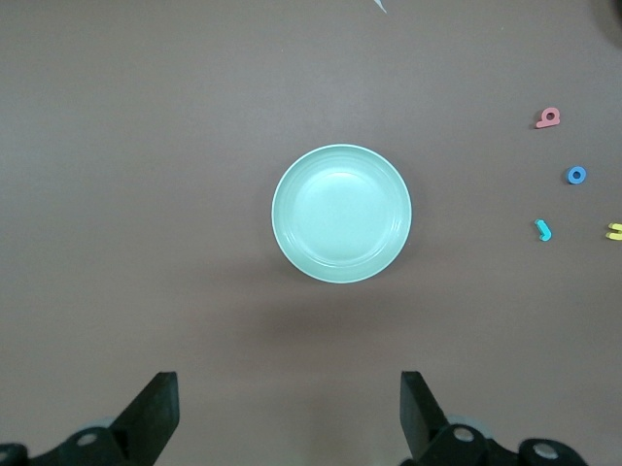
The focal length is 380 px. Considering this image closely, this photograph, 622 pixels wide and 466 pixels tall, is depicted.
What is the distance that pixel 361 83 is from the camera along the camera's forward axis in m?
0.526

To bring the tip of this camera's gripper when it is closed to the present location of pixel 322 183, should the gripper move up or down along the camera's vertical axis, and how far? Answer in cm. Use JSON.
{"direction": "up", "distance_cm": 14.1}

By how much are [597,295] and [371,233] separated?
0.361 metres

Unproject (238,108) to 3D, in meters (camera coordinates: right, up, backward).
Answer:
(-0.107, 0.184, -0.534)

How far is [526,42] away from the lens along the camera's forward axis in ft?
1.680

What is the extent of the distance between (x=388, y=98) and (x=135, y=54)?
14.19 inches

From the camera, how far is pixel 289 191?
54.0cm

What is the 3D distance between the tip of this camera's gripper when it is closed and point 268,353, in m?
0.454

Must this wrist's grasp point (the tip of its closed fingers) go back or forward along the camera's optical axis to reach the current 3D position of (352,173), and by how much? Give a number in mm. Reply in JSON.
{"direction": "forward", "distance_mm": 377}

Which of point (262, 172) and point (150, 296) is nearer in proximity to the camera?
point (262, 172)

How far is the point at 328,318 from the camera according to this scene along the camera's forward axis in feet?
1.919

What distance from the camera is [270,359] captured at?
598mm

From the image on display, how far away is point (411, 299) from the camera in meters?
0.577

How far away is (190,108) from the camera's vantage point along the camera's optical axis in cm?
53.6

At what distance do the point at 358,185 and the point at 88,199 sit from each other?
1.319ft

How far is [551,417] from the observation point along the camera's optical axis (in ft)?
1.986

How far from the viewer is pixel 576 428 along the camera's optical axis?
608 millimetres

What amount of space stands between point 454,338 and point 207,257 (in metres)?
0.402

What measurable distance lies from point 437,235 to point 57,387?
65.8cm

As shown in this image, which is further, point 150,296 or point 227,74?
point 150,296

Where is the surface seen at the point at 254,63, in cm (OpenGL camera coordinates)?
(-8.4, 24.3, -52.4)

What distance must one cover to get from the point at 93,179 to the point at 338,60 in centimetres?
39.7

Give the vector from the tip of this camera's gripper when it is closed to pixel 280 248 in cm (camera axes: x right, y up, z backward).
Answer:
(-3.8, 4.7, -37.2)

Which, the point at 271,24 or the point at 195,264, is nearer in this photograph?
the point at 271,24

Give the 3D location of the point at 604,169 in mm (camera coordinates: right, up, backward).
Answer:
(420, 98, -538)
